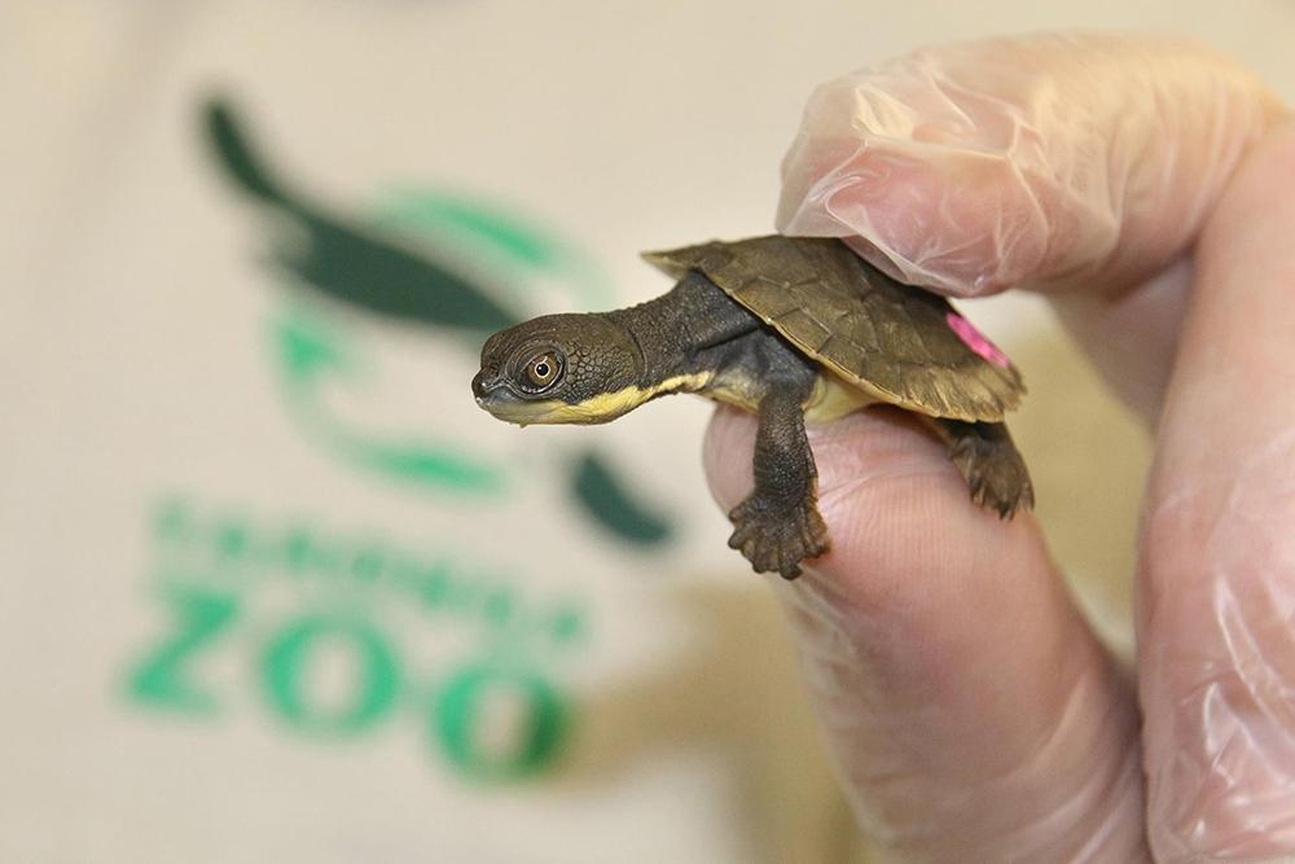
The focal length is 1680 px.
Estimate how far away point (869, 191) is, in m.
0.113
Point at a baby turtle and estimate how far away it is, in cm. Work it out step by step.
Pixel: (772, 372)
Edge pixels: (488, 341), (1017, 399)
Apparent size = √((1017 − 488)² + (399 − 341)²) = 532 px
Actual size ≈ 3.5 cm
Depth = focal length × actual size ÷ apparent size = 1680 × 3.5 ÷ 532 = 11.1 cm
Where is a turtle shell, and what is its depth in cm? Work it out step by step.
Pixel: (859, 323)
Edge pixels: (644, 253), (1019, 400)
Apparent size = √((1019 − 644)² + (400 − 253)²) = 403 px
Actual size ≈ 2.6 cm
Depth = focal length × actual size ÷ apparent size = 1680 × 2.6 ÷ 403 = 10.8 cm
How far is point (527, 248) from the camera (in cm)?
16.2
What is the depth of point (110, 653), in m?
0.146
